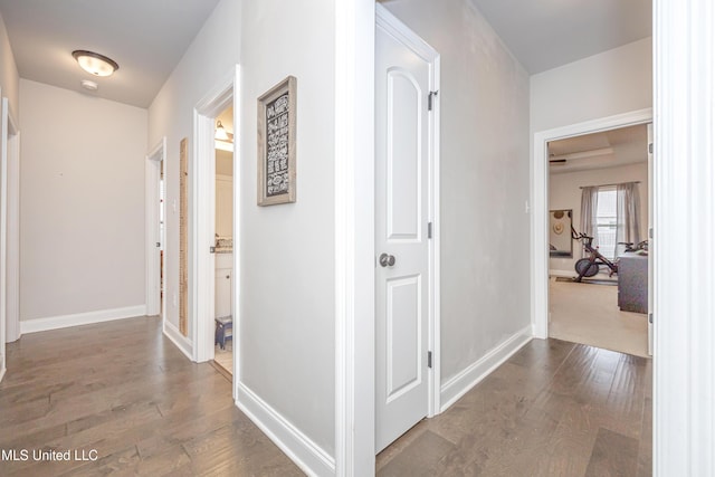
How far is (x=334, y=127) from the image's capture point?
129 cm

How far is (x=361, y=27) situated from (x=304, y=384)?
157cm

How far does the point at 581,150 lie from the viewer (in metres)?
6.21

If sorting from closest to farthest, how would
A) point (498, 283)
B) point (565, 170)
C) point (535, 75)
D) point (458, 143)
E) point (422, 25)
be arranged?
point (422, 25)
point (458, 143)
point (498, 283)
point (535, 75)
point (565, 170)

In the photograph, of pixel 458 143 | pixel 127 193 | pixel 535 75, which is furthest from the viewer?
pixel 127 193

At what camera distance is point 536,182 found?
3230 mm

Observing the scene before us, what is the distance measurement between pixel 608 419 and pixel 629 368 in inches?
39.1

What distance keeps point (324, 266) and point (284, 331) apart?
486 mm

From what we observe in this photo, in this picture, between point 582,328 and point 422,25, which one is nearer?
point 422,25

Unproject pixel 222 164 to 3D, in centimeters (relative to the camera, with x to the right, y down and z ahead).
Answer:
(-181, -99, 425)

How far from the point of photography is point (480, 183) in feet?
7.87

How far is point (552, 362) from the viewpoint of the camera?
259 centimetres

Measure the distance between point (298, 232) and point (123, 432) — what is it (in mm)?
1447

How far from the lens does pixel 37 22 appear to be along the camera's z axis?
8.21 ft

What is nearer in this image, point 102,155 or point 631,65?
point 631,65

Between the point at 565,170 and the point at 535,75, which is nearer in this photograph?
the point at 535,75

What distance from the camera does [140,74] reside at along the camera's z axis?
330 centimetres

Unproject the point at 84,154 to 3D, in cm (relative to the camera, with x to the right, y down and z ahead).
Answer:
(-324, -99, 375)

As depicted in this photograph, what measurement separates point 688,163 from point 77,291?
16.6 ft

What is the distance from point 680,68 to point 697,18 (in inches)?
3.7

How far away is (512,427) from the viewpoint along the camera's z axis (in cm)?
173

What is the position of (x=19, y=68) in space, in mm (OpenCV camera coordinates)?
(-3393, -1705, 3174)

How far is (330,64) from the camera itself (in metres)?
1.30
